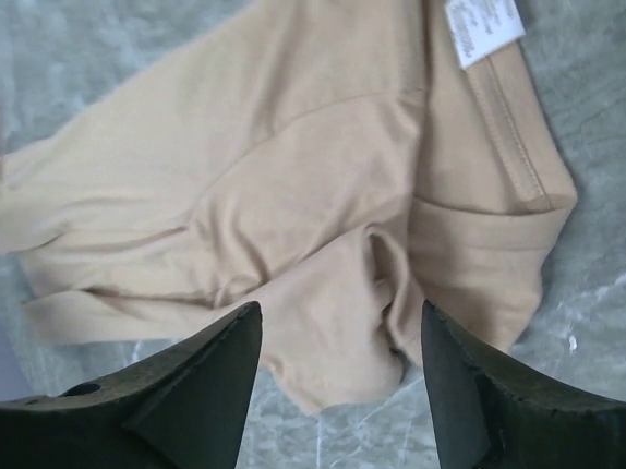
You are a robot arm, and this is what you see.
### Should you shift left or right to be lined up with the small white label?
right

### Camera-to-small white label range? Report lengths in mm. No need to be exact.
196mm

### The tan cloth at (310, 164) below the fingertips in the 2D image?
no

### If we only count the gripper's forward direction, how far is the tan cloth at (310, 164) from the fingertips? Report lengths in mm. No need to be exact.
140mm

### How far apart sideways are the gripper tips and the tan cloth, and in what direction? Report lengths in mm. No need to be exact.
left: 24mm

